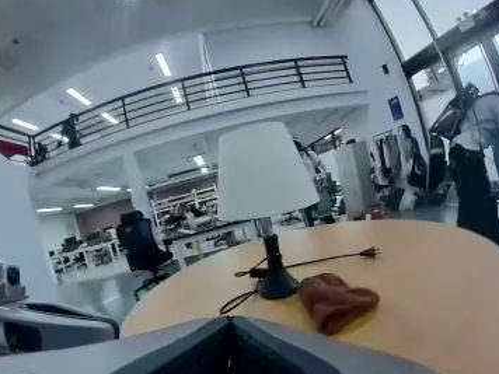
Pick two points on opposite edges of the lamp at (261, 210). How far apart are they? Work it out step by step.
Actual size ≈ 14.4 cm
Opposite edges: (219, 210), (297, 210)
Size in pixels = 297 - 219 = 78 px
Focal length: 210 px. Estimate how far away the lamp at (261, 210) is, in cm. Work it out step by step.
Depth = focal length × actual size / size in pixels = 210 × 14.4 / 78 = 38.8 cm
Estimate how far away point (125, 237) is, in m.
2.62
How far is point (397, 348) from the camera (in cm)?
19.4
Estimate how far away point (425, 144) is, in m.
2.76
